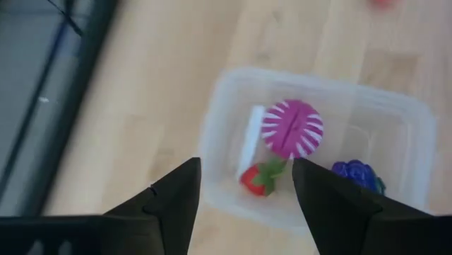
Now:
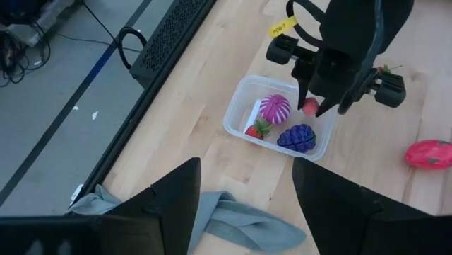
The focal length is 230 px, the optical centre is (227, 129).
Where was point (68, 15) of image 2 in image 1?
out of view
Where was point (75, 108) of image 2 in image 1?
[41, 100]
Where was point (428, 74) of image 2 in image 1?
out of view
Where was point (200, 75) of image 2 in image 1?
[147, 70]
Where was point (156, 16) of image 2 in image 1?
out of view
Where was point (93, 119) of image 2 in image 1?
hidden
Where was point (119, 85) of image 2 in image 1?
hidden
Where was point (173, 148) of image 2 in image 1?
hidden
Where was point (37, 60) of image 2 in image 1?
out of view
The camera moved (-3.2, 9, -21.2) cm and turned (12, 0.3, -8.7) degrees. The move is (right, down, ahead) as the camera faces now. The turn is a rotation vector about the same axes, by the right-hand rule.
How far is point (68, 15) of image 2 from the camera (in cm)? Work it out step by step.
Same point in image 1: out of view, so can't triangulate
Estimated depth ≈ 189.8 cm
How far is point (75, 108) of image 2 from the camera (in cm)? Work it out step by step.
Same point in image 1: (41, 100)
Lens distortion: small
With the camera's turn undone = (41, 100) rotated by (-12, -0.3, 8.7) degrees = (45, 121)
Shift in x = 45 - 75 = -30 px
Pixels from centre = 45 - 227 = -182 px
Depth = (focal length * move right - pixels from centre * move ahead) / shift = (230 * (-3.2) - (-182) * (-21.2)) / (-30) = (-736 - 3858.4) / (-30) = -4594.4 / (-30) = 153.1 cm
